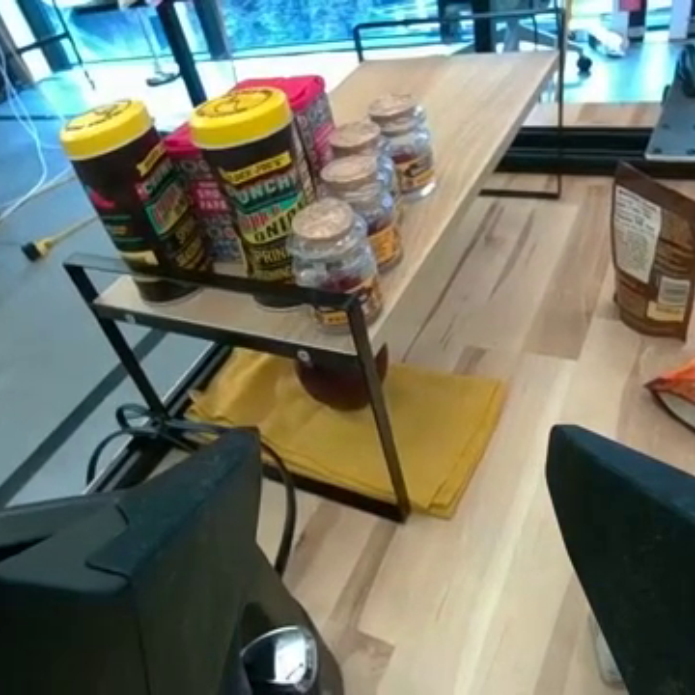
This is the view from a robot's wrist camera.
Swiping the brown packet at [659, 215] toward the gripper: right or left, from the camera's view?
=> left
In the picture, is moving to the brown packet at [659, 215] from the centre a move away from or towards the right edge?
=> towards
